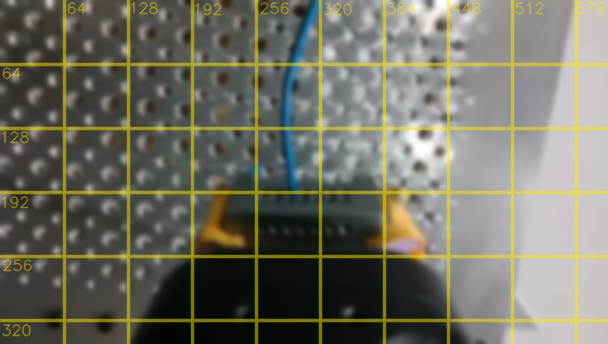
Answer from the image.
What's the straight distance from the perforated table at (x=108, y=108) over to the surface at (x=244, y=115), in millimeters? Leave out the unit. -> 78
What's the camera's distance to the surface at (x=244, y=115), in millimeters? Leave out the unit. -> 250
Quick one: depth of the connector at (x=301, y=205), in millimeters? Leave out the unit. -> 121
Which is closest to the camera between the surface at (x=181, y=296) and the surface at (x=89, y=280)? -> surface at (x=181, y=296)
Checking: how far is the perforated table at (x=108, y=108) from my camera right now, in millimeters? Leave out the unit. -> 250
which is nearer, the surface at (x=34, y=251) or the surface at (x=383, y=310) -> surface at (x=383, y=310)
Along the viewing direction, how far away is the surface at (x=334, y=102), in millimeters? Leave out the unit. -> 250
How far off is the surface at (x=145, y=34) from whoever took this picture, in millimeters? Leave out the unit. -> 245
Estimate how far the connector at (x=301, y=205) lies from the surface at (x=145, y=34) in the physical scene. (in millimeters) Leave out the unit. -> 178
